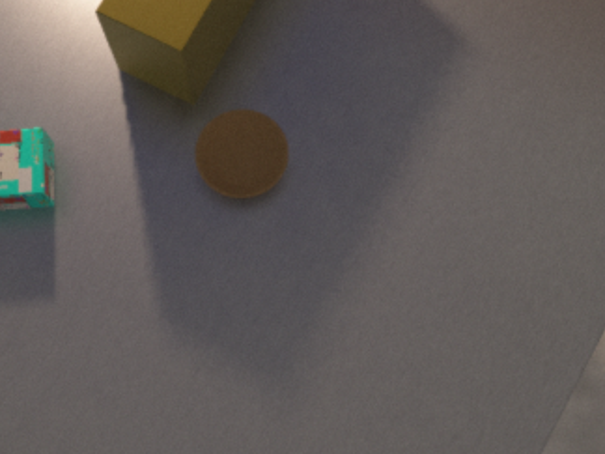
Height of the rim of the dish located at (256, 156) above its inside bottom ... 1.2cm
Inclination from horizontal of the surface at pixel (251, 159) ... 0°
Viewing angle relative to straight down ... 16°
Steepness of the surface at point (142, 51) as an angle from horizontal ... 90°
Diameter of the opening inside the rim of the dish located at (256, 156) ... 7.4cm
